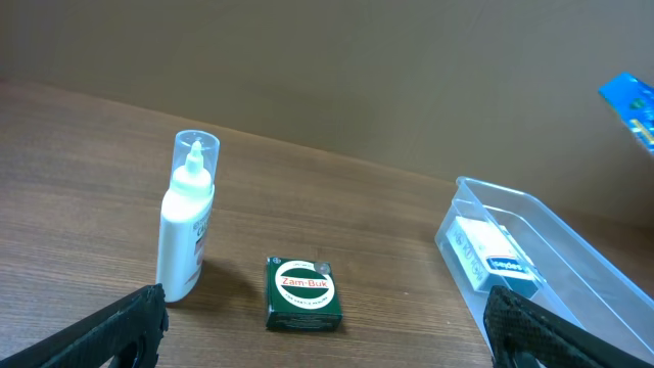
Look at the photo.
Check whether the distance from the camera to the surface at (146, 280) is below 55 cm. (Y/N)

Y

which is nearer, the surface at (492, 91) or the surface at (629, 284)

surface at (629, 284)

Which object has the greater depth, the surface at (175, 234) or the surface at (619, 273)?

surface at (619, 273)

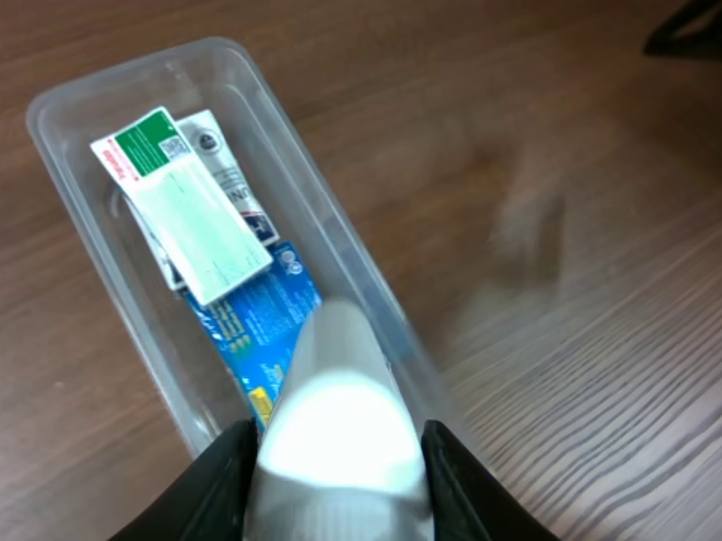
Check whether the distance from the camera to the surface at (426, 44) is below 70 cm. (Y/N)

Y

which is nearer, the surface at (104, 277) or the surface at (257, 29)

surface at (104, 277)

Which object has the greater depth, the surface at (23, 280) or the surface at (615, 142)?

surface at (615, 142)

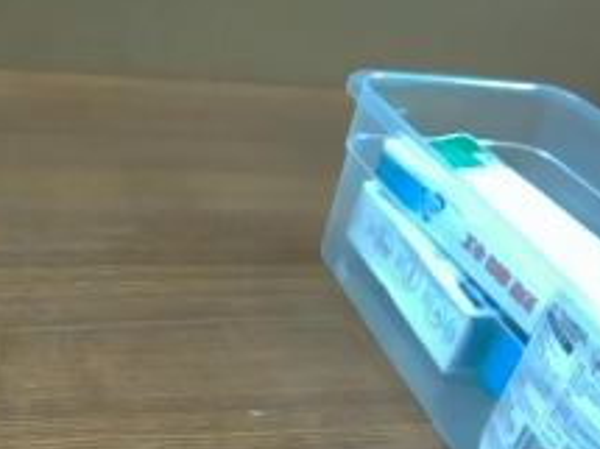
Check whether the distance from the camera to the surface at (467, 411) is below 20 cm. (Y/N)

N

which is nearer, the surface at (154, 252) or the surface at (48, 4)

surface at (154, 252)

Which object has the greater depth, the surface at (397, 40) or the surface at (302, 419)?

surface at (397, 40)

